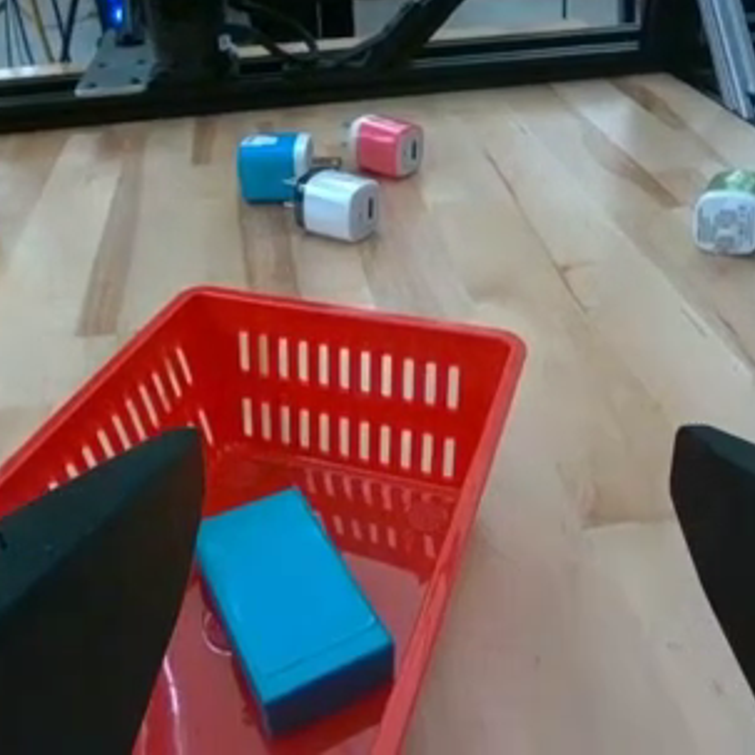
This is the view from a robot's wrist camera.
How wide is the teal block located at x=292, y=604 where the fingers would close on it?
1.4 in
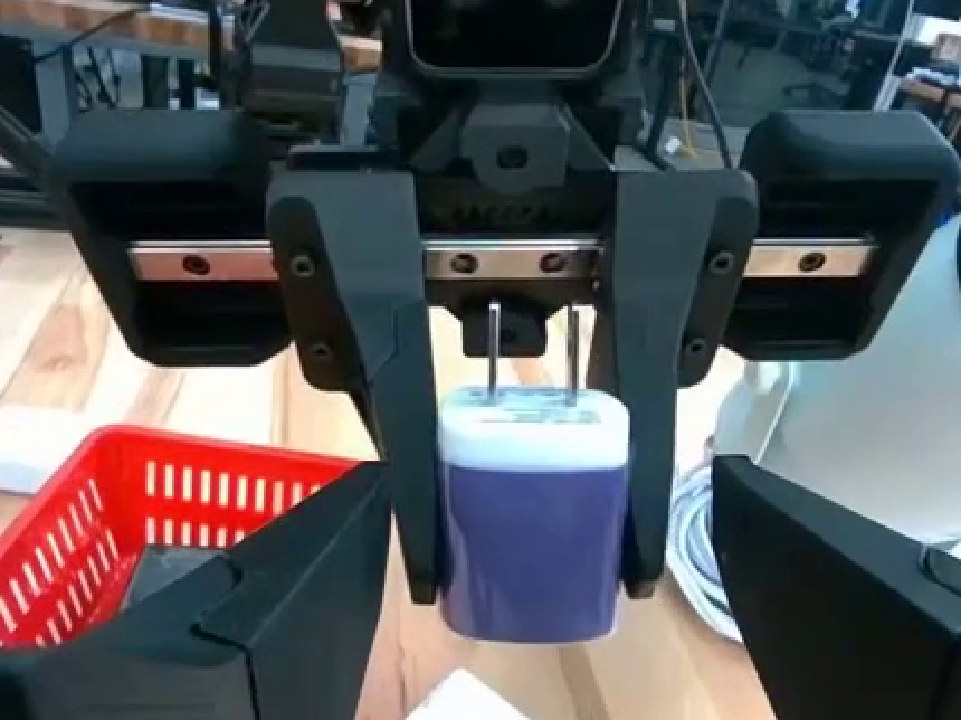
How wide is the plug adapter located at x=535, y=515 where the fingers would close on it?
1.0 in
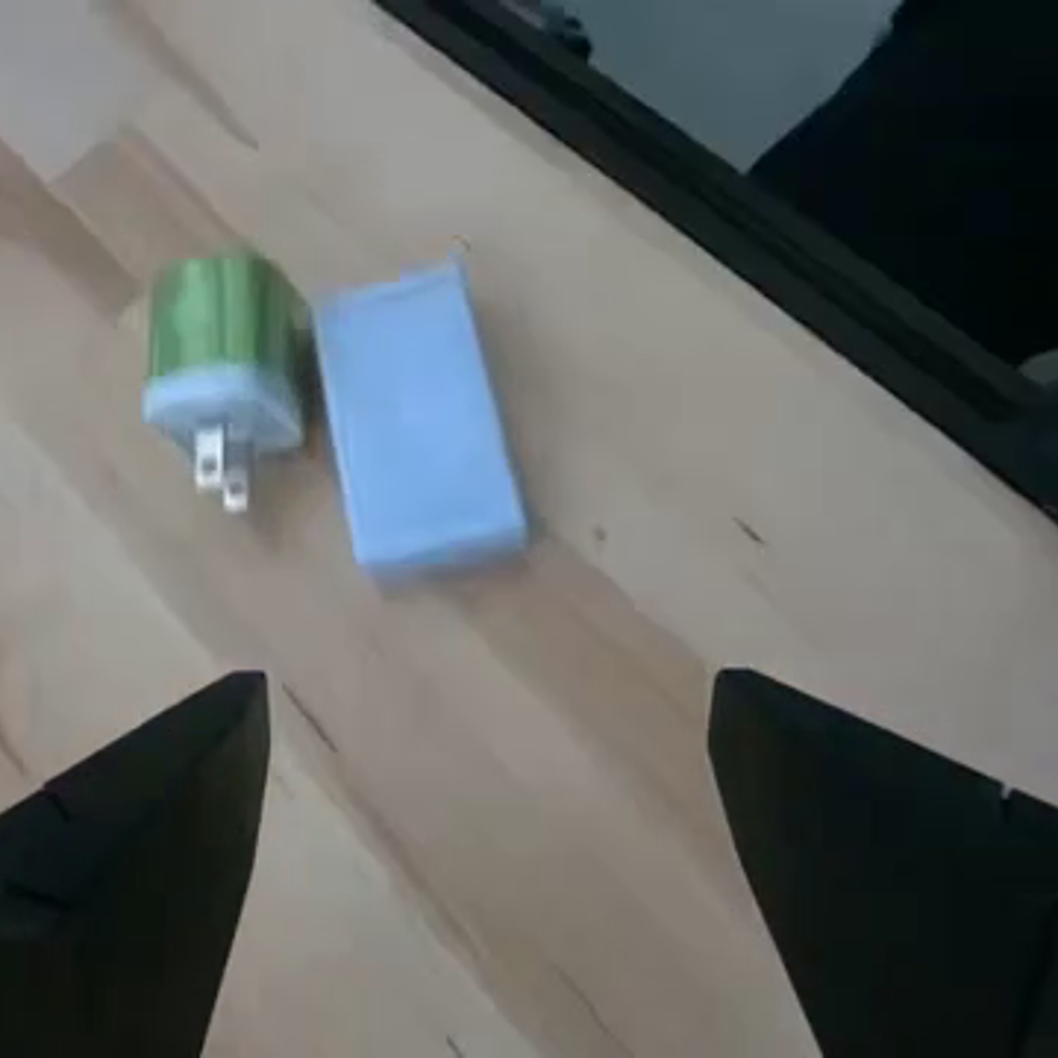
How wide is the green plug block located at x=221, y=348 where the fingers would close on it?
1.2 in
